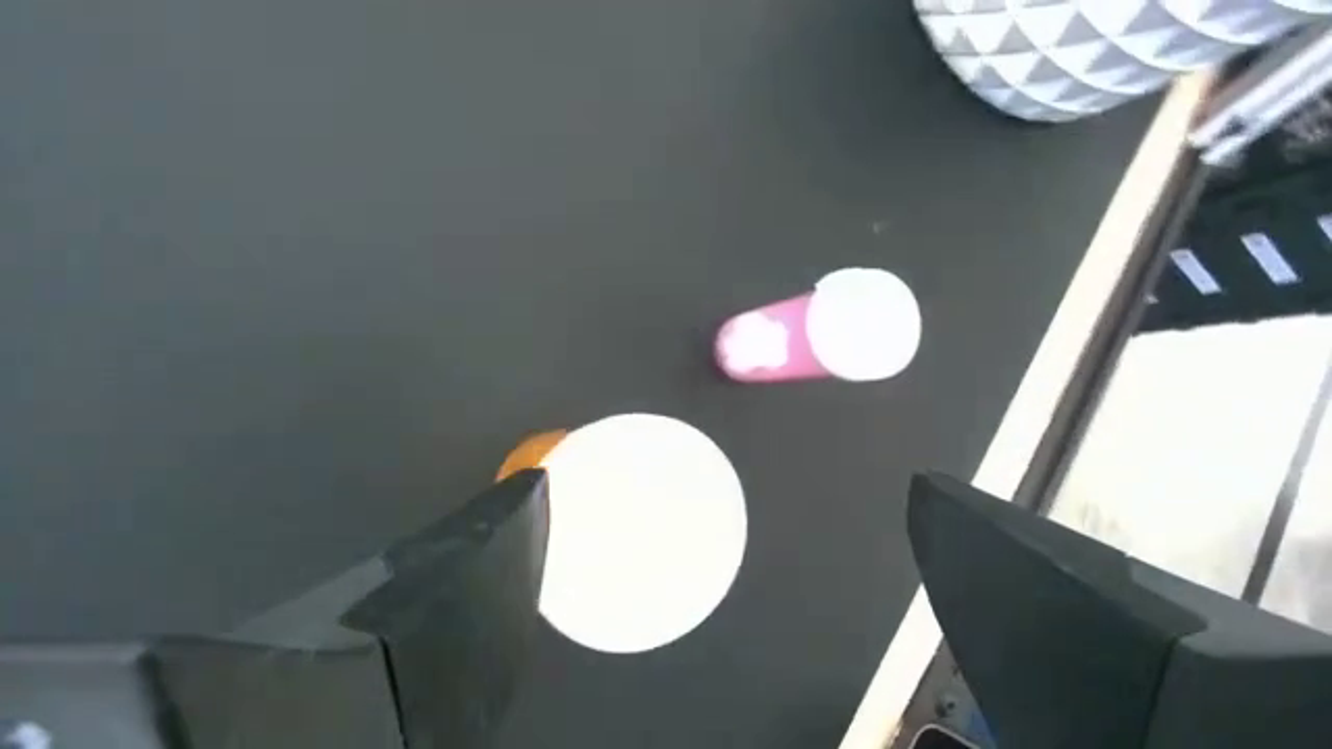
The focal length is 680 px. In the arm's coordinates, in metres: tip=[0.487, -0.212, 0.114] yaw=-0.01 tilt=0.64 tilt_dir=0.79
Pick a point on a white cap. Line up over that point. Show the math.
White cap: pixel (862, 323)
Where the gripper would land: (556, 477)
Gap right in the image ≈ 0.053 m
Gap up in the image ≈ 0.038 m
Image right, in the arm's axes = (cos(yaw), sin(yaw)) = (cos(-0.01), sin(-0.01)) = (1.000, -0.010)
Image up, in the arm's axes = (-sin(yaw), cos(yaw)) = (0.010, 1.000)
Move = gap right × image right + gap up × image up = 0.053 × (1.000, -0.010) + 0.038 × (0.010, 1.000) = (0.053, 0.037) m
New position = tip + move = (0.487, -0.212) + (0.053, 0.037) = (0.540, -0.175) m
Length of the move = √(0.053² + 0.037²) = 0.065 m
Already lined up (within 0.02 m)? 0.065 ≥ 0.02, so no
